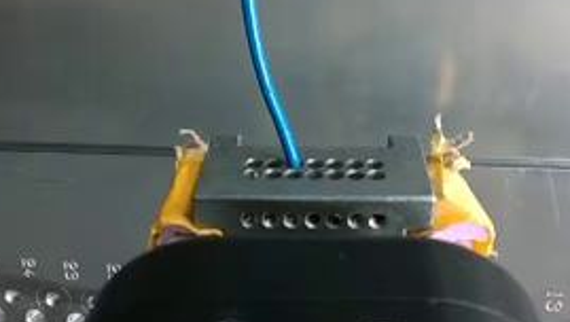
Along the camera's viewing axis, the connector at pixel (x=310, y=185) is 0.121 m out.
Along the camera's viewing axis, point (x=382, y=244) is 0.087 m out.
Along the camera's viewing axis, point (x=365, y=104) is 0.233 m out.
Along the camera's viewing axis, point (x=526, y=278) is 0.239 m out.
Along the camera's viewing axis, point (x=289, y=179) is 0.124 m out.
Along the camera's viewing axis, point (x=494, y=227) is 0.236 m out.
